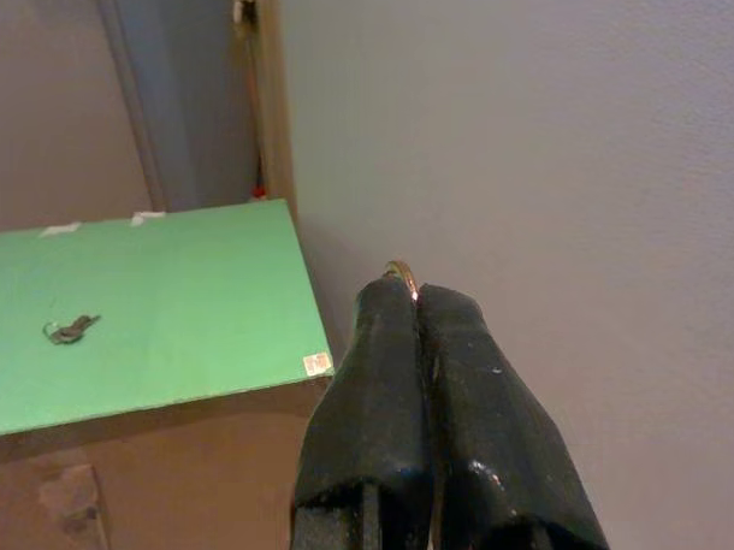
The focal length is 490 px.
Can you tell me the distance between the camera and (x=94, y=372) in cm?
45.7

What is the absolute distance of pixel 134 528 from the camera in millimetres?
497

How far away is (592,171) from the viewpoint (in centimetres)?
31.5

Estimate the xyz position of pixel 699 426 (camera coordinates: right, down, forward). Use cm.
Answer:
(21.1, 9.6, 30.6)

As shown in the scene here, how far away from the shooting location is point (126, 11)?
1.016 meters

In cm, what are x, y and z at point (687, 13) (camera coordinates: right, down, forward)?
(16.2, -13.2, 24.2)

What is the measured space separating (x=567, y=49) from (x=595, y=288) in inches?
6.31

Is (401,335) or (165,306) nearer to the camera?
(401,335)

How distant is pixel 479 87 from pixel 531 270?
151mm

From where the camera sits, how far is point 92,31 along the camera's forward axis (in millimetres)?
1005

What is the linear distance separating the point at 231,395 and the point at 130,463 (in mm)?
118

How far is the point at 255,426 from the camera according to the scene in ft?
1.525

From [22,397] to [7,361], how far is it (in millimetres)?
63

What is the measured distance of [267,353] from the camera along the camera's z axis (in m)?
0.469

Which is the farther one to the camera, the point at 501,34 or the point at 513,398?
the point at 501,34

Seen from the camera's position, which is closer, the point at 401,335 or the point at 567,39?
the point at 401,335

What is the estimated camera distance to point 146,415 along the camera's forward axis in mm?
425
